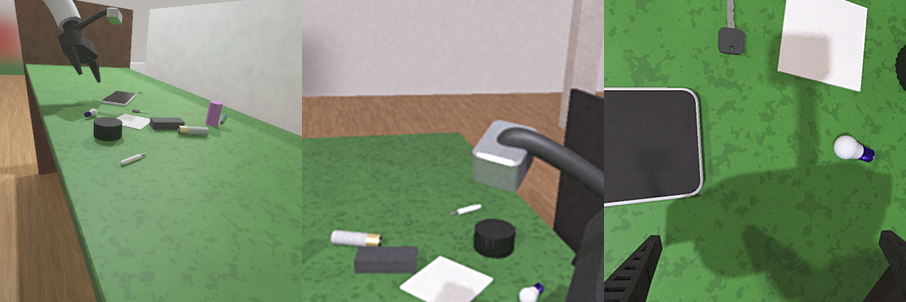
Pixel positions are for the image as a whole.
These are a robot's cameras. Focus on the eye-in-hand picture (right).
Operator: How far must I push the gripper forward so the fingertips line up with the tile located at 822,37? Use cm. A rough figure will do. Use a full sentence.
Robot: Depth-wise, along the approach, the tile located at 822,37 lies in front of the fingers by 15 cm.
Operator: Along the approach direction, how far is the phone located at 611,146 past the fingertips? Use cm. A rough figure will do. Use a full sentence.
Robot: Looking down the gripper's axis, the fingertips are behind the phone located at 611,146 by 5 cm.
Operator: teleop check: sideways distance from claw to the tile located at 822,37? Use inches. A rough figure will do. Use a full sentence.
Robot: The off-center distance of the tile located at 822,37 from the gripper centerline is 2 in right.
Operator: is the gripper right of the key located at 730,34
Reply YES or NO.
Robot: YES.
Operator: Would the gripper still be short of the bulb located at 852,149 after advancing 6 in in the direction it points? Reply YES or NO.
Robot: NO.
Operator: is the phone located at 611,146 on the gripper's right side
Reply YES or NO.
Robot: NO.
